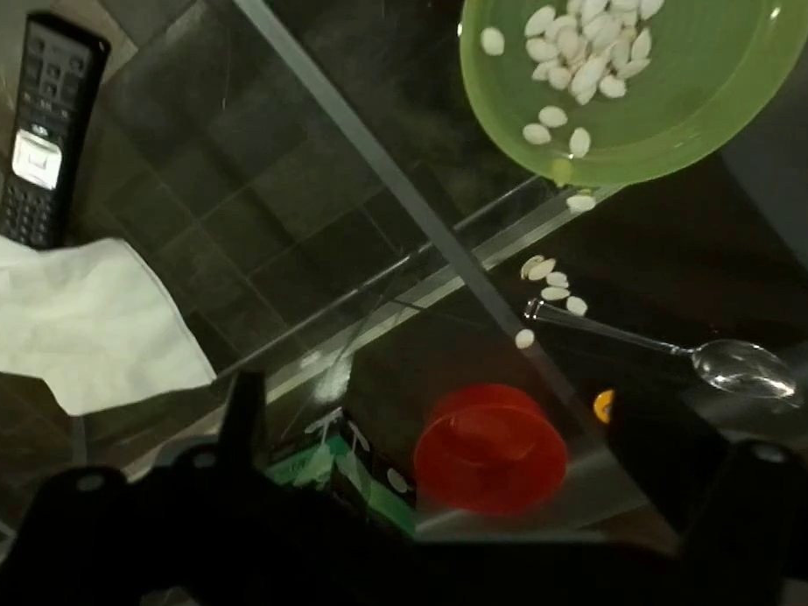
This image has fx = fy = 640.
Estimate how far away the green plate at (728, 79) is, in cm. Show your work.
True span ≈ 17.5 cm
Edges: (467, 94), (775, 94)
Span in the image = 775 - 467 = 308 px
Distance from the camera = focal length × true span / span in the image = 640 × 17.5 / 308 = 36.4 cm
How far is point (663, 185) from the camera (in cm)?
43.0
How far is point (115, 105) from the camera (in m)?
0.472
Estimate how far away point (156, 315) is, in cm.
54.8
